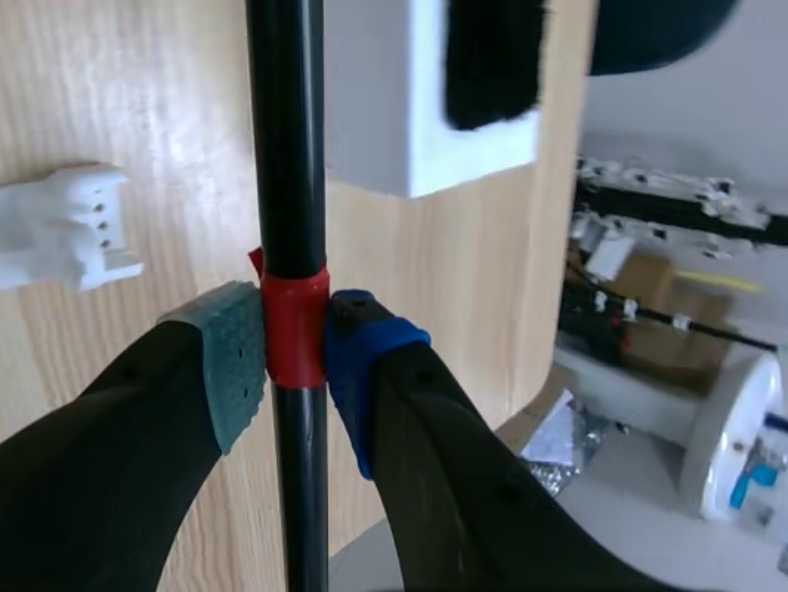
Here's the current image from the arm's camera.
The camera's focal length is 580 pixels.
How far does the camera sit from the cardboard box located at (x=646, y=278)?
2084 mm
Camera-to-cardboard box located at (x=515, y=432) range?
1874 mm
